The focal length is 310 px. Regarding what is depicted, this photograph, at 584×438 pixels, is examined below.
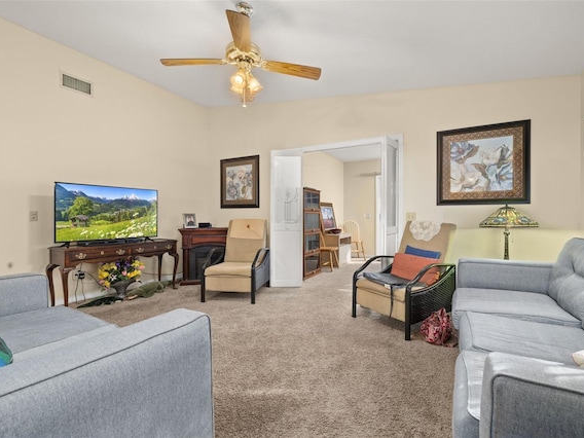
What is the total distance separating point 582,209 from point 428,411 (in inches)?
127

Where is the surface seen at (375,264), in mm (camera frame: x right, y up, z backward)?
(1714, -930, -6285)

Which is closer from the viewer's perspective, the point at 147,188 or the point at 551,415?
the point at 551,415

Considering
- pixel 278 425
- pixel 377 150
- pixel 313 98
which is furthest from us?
pixel 377 150

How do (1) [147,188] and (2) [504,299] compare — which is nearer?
(2) [504,299]

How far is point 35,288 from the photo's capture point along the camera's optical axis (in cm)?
193

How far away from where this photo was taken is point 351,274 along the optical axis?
5.61m

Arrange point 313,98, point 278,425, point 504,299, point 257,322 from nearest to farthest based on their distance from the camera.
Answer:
point 278,425
point 504,299
point 257,322
point 313,98

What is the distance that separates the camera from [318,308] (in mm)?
3473

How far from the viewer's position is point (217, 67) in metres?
3.79

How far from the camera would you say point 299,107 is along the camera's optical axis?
4772 millimetres

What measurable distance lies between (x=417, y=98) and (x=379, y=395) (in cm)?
372

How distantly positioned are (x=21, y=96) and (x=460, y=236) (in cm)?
514

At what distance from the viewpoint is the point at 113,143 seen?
406cm

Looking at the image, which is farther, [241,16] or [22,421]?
[241,16]

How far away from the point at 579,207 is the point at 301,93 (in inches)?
144

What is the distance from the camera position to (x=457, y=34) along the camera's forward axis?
2.88 m

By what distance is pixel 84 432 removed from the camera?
0.72 m

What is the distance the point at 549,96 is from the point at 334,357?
3.83 metres

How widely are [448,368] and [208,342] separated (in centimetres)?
173

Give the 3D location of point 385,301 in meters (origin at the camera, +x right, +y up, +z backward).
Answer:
(0.85, -0.75, -2.81)

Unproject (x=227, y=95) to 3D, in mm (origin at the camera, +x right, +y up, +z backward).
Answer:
(-954, 1855, -4695)

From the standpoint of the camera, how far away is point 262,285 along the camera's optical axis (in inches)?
169
